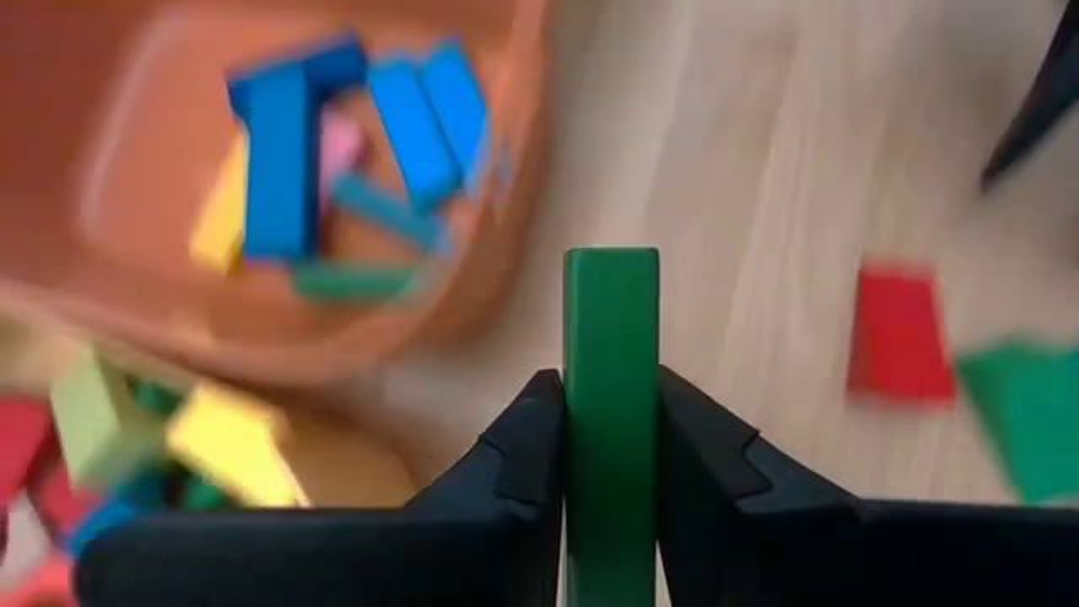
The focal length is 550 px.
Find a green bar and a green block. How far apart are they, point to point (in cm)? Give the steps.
Green bar: pixel (324, 280), depth: about 24.4 cm
Green block: pixel (110, 432), depth: about 21.5 cm
Difference in the image plane: about 9.6 cm
Depth difference = 24.4 - 21.5 = 2.9 cm
Total distance = sqrt(difference in the image plane^2 + depth difference^2) = sqrt(9.6^2 + 2.9^2) = 10.0 cm
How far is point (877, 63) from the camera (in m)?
0.25
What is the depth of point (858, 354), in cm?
22.7
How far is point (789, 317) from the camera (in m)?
0.23
